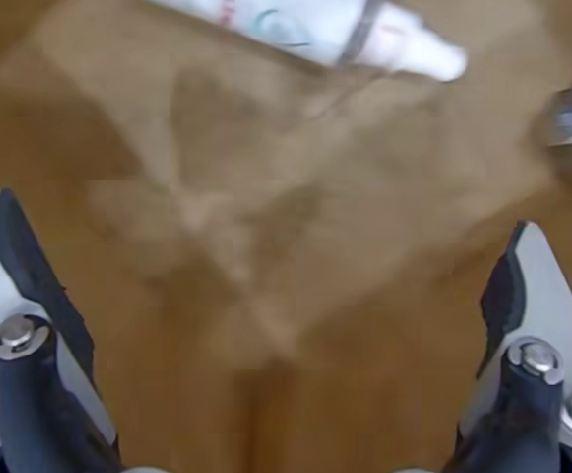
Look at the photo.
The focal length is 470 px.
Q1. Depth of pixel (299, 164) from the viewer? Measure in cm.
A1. Approximately 23.1 cm.

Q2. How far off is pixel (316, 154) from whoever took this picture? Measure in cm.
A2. 22.9 cm or so.

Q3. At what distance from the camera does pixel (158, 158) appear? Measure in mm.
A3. 230 mm, roughly.

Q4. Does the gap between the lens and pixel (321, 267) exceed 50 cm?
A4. nope

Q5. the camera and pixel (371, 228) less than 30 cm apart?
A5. yep

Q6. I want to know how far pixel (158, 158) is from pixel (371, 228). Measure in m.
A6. About 0.112 m apart.

